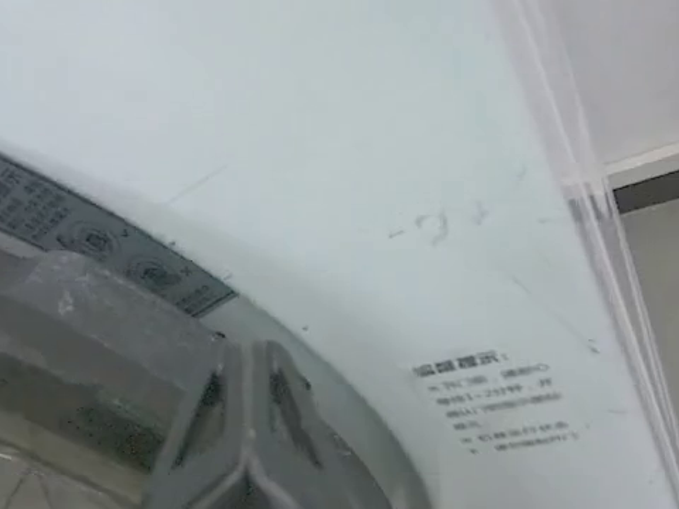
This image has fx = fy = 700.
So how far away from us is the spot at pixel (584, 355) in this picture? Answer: roughly 17cm
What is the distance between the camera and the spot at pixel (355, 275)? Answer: roughly 15cm
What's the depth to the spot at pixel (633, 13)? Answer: roughly 65cm
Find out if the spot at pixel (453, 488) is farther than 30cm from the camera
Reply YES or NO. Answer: NO
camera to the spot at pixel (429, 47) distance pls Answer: roughly 11cm
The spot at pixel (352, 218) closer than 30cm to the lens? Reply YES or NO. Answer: YES
